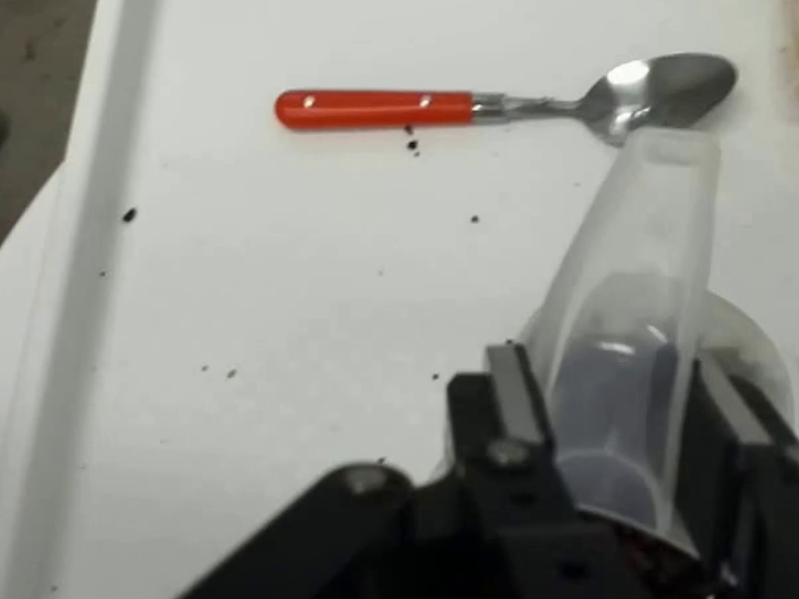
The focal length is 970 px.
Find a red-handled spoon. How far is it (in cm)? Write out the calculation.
Location: (388, 110)
Opposite edges: (306, 132), (730, 91)
Size in pixels = sqrt((730 - 306)^2 + (132 - 91)^2) = 426 px
Real size ≈ 18.0 cm
Depth = focal length * real size / size in pixels = 970 * 18.0 / 426 = 41.0 cm
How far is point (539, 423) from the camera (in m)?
0.139
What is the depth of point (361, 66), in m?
0.435
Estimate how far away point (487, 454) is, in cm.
12.9
